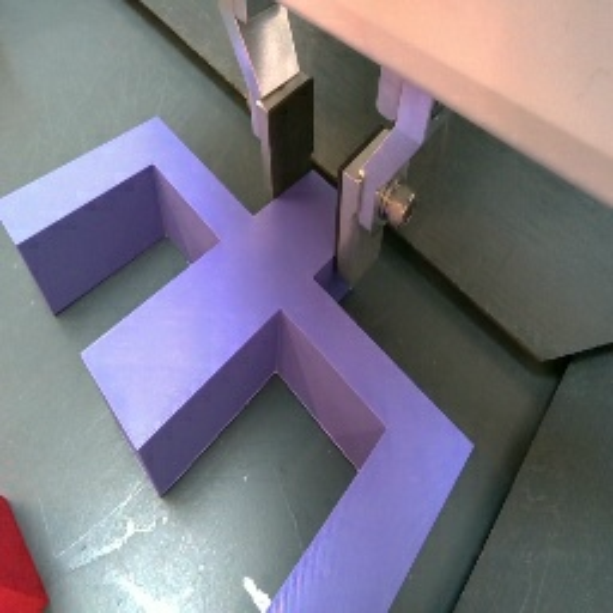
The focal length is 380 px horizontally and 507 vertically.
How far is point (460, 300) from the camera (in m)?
0.171
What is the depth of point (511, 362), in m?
0.158
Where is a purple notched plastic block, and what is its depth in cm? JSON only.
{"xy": [252, 305], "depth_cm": 12.3}
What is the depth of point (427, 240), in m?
0.169
